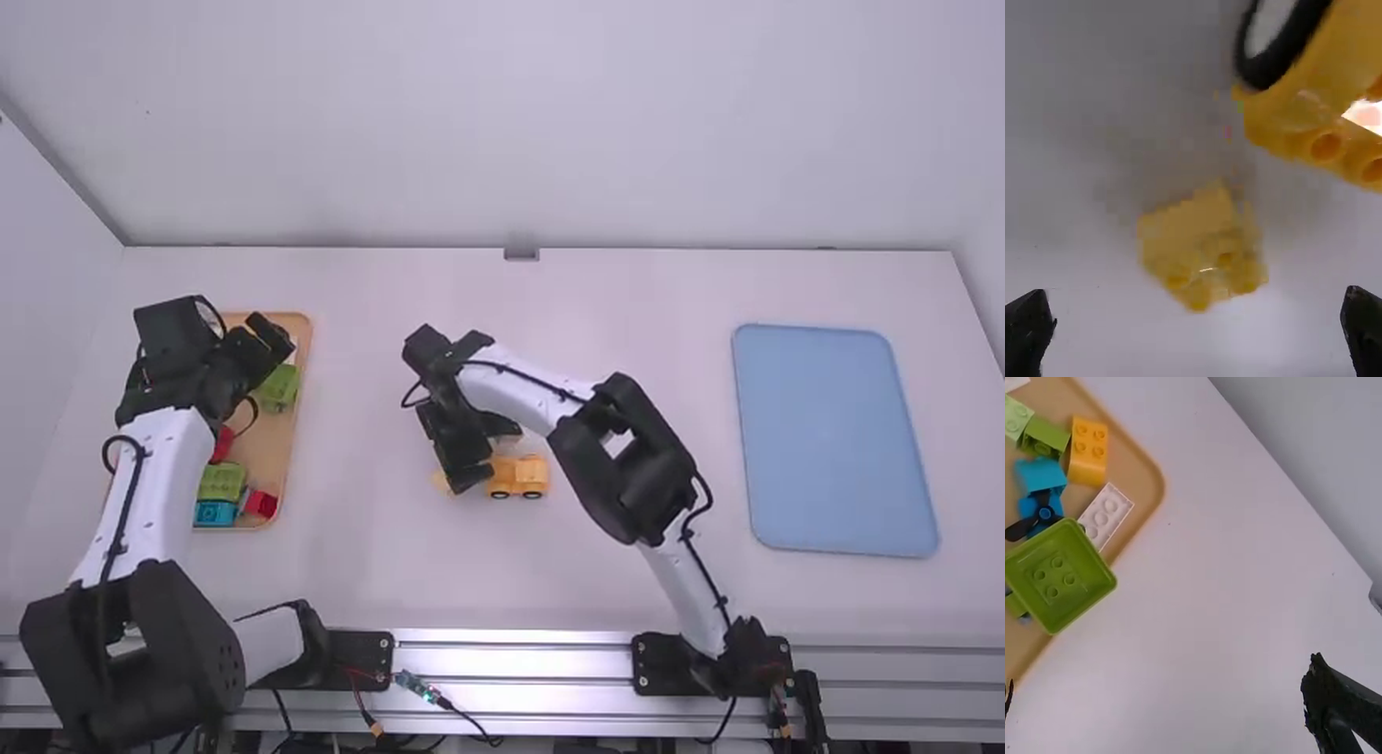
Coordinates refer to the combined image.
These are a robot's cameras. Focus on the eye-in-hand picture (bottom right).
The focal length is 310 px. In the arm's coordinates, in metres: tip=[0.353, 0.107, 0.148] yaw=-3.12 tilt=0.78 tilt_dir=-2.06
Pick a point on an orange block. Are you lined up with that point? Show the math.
Orange block: pixel (1087, 452)
Spot straight below the gripper: (1057, 651)
Error right in the picture ≈ 0.012 m
Error up in the picture ≈ 0.169 m
Picture right, in the arm's axes = (cos(yaw), sin(yaw)) = (cos(-3.12), sin(-3.12)) = (-1.000, -0.022)
Picture up, in the arm's axes = (-sin(yaw), cos(yaw)) = (0.022, -1.000)
Move = error right * picture right + error up * picture up = 0.012 * (-1.000, -0.022) + 0.169 * (0.022, -1.000) = (-0.008, -0.169) m
New position = tip + move = (0.353, 0.107) + (-0.008, -0.169) = (0.345, -0.062) m
Distance to move = sqrt((-0.008)^2 + (-0.169)^2) = 0.169 m
Lined up (within 0.02 m)? 0.169 >= 0.02, so no
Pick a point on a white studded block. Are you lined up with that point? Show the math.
White studded block: pixel (1105, 517)
Spot straight below the gripper: (1057, 651)
Error right in the picture ≈ 0.033 m
Error up in the picture ≈ 0.116 m
Picture right, in the arm's axes = (cos(yaw), sin(yaw)) = (cos(-3.12), sin(-3.12)) = (-1.000, -0.022)
Picture up, in the arm's axes = (-sin(yaw), cos(yaw)) = (0.022, -1.000)
Move = error right * picture right + error up * picture up = 0.033 * (-1.000, -0.022) + 0.116 * (0.022, -1.000) = (-0.030, -0.117) m
New position = tip + move = (0.353, 0.107) + (-0.030, -0.117) = (0.323, -0.010) m
Distance to move = sqrt((-0.030)^2 + (-0.117)^2) = 0.121 m
Lined up (within 0.02 m)? 0.121 >= 0.02, so no
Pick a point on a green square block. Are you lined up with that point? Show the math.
Green square block: pixel (1055, 578)
Spot straight below the gripper: (1057, 651)
Error right in the picture ≈ -0.009 m
Error up in the picture ≈ 0.056 m
Picture right, in the arm's axes = (cos(yaw), sin(yaw)) = (cos(-3.12), sin(-3.12)) = (-1.000, -0.022)
Picture up, in the arm's axes = (-sin(yaw), cos(yaw)) = (0.022, -1.000)
Move = error right * picture right + error up * picture up = -0.009 * (-1.000, -0.022) + 0.056 * (0.022, -1.000) = (0.010, -0.056) m
New position = tip + move = (0.353, 0.107) + (0.010, -0.056) = (0.363, 0.051) m
Distance to move = sqrt(0.010^2 + (-0.056)^2) = 0.057 m
Lined up (within 0.02 m)? 0.057 >= 0.02, so no
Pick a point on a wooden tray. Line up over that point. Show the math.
Wooden tray: pixel (1148, 460)
Spot straight below the gripper: (1057, 651)
Error right in the picture ≈ 0.075 m
Error up in the picture ≈ 0.183 m
Picture right, in the arm's axes = (cos(yaw), sin(yaw)) = (cos(-3.12), sin(-3.12)) = (-1.000, -0.022)
Picture up, in the arm's axes = (-sin(yaw), cos(yaw)) = (0.022, -1.000)
Move = error right * picture right + error up * picture up = 0.075 * (-1.000, -0.022) + 0.183 * (0.022, -1.000) = (-0.071, -0.185) m
New position = tip + move = (0.353, 0.107) + (-0.071, -0.185) = (0.282, -0.078) m
Distance to move = sqrt((-0.071)^2 + (-0.185)^2) = 0.198 m
Lined up before moving (within 0.02 m)? 0.198 >= 0.02, so no
